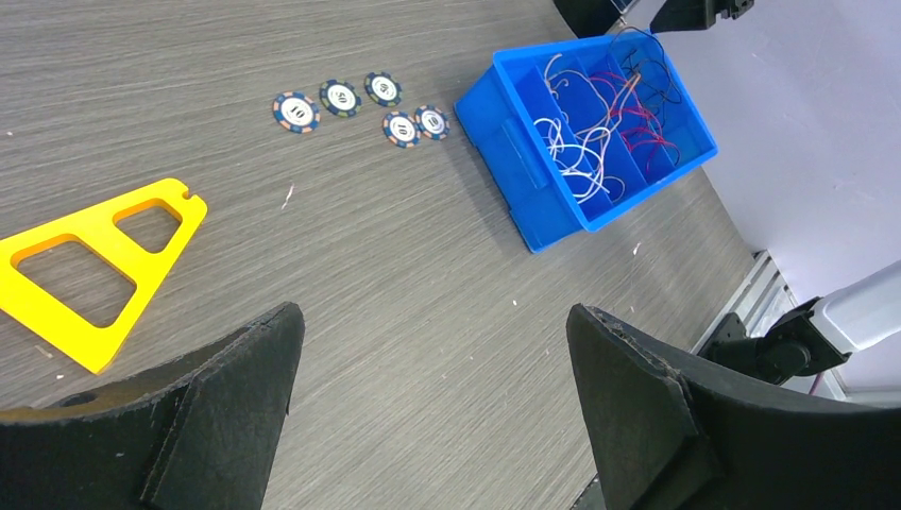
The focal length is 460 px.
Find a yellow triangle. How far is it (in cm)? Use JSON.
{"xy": [88, 342], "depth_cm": 27.2}
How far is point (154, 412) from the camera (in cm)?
7.0
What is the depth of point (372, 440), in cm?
35.7
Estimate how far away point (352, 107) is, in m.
0.439
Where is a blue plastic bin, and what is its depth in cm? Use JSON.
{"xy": [508, 100], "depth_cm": 45.2}
